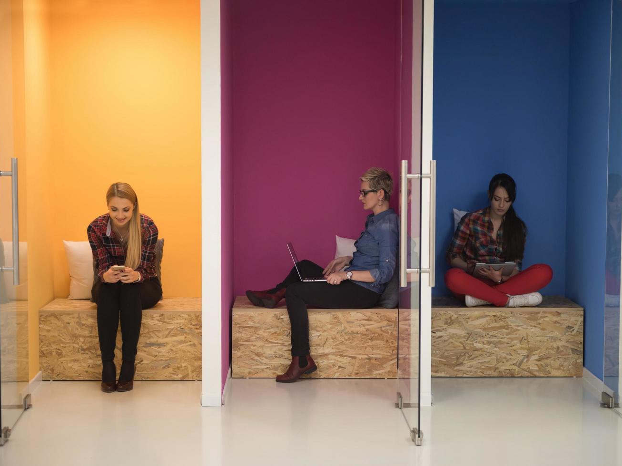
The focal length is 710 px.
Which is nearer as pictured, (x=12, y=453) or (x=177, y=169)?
(x=12, y=453)

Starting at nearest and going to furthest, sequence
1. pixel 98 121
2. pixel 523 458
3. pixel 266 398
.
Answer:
pixel 523 458 → pixel 266 398 → pixel 98 121

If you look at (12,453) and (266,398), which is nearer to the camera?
(12,453)

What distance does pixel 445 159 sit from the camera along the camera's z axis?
194 inches

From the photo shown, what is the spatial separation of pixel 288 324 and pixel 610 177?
79.4 inches

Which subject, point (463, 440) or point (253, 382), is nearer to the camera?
point (463, 440)

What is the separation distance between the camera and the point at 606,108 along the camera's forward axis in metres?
4.21

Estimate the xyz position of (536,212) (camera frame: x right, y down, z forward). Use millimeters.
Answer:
(1562, -143, 4909)

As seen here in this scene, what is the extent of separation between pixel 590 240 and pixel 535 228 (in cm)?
52

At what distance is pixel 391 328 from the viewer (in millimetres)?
4314

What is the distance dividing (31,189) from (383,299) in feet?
7.37

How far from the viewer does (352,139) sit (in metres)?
4.94

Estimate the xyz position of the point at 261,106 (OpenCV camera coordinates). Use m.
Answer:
(-0.34, -0.88, 4.90)

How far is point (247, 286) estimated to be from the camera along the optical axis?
16.4 ft

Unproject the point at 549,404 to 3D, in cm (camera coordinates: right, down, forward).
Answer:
(132, 95, 392)

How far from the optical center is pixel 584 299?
449cm

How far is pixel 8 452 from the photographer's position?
10.6 feet

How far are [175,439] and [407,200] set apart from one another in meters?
1.58

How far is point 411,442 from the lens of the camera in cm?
336

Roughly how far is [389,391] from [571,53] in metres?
2.60

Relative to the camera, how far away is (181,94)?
15.6ft

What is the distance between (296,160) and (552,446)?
8.30ft

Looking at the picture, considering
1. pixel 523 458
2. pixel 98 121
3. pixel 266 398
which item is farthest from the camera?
pixel 98 121
